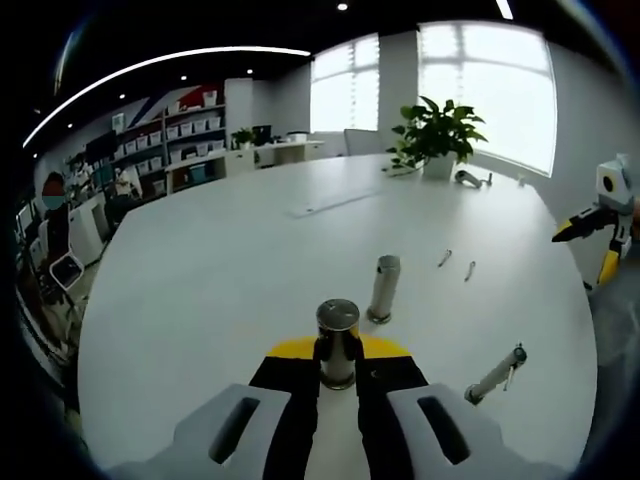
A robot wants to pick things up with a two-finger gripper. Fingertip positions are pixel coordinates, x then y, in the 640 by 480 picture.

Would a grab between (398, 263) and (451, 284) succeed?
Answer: No

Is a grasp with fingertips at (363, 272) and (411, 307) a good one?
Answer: Yes

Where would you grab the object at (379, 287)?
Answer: [[361, 286], [406, 295]]

